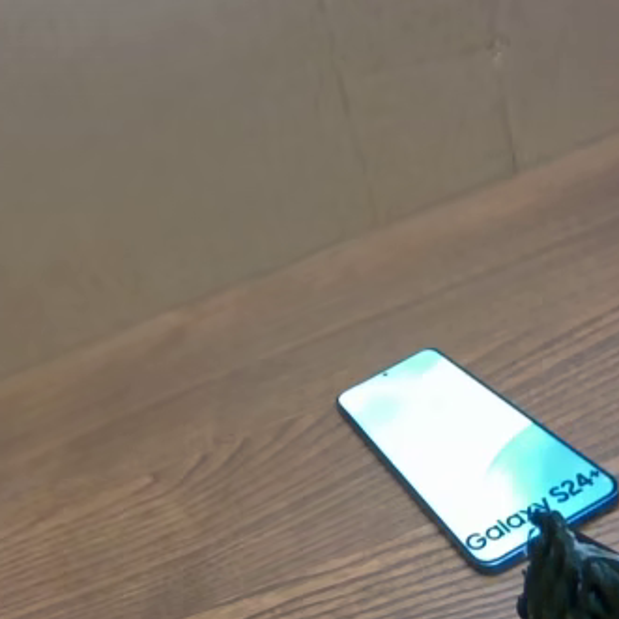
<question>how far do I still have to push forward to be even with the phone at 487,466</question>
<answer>Approximately 173 millimetres.</answer>
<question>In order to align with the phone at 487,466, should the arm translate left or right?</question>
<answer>That's right.</answer>
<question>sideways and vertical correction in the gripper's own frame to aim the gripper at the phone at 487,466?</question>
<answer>The gripper should go 121 millimetres right and 119 millimetres down.</answer>
